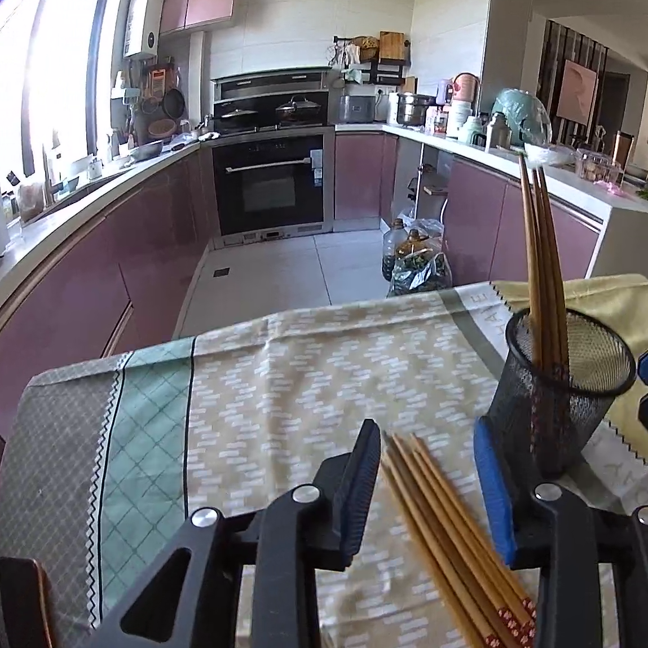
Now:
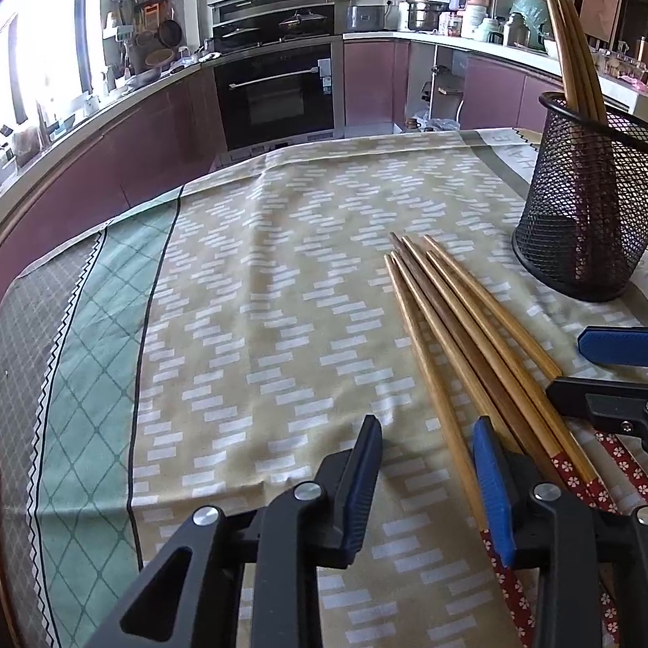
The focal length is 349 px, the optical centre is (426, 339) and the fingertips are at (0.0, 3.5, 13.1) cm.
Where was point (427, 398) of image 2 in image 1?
[414, 571]
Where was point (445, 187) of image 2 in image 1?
[427, 372]
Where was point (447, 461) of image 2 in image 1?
[427, 611]
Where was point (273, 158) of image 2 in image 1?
[275, 325]
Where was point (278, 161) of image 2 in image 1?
[280, 331]
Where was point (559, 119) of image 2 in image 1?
[515, 369]
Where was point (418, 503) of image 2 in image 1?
[408, 638]
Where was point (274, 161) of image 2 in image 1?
[276, 329]
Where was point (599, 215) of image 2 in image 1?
[551, 419]
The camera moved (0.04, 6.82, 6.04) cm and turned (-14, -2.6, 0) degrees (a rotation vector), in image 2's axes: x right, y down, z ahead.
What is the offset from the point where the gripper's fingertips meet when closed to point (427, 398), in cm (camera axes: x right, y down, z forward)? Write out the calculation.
Match in image 1: (414, 571)
Lens distortion: too large to triangulate
Depth by eye ≈ 14.0 cm
Right of the camera = (x − centre x) × depth ÷ focal length = (427 − 426) × 14.0 ÷ 349 = 0.0 cm
Down from the camera = (y − centre y) × depth ÷ focal length = (398 − 339) × 14.0 ÷ 349 = 2.4 cm
From the fingertips = (right, down, depth) − fingertips = (0.0, 2.4, 14.0) − (0.0, 3.5, 13.1) = (0.0, -1.1, 0.9) cm
Between the fingers? maybe
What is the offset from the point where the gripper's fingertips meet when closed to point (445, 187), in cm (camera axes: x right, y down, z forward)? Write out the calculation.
Match in image 1: (427, 372)
Lens distortion: too large to triangulate
Depth by eye ≈ 24.5 cm
Right of the camera ≈ 1.5 cm
Down from the camera ≈ -11.5 cm
From the fingertips = (right, down, depth) − fingertips = (1.5, -11.5, 24.5) − (0.0, 3.5, 13.1) = (1.5, -15.0, 11.4) cm
Between the fingers? no
